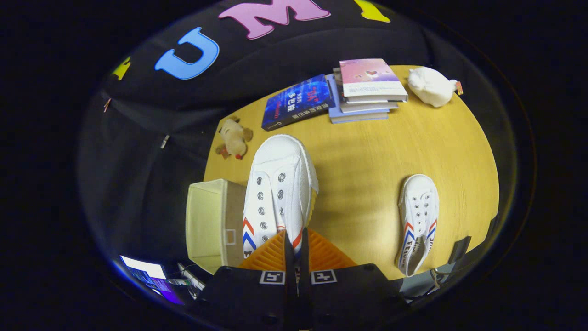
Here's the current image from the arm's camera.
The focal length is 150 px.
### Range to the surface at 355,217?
Close to 12.1 inches.

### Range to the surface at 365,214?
Close to 11.7 inches.

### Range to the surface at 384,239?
Close to 10.1 inches.

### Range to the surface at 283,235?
Close to 5.0 inches.

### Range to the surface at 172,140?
Close to 32.3 inches.

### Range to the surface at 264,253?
Close to 3.7 inches.

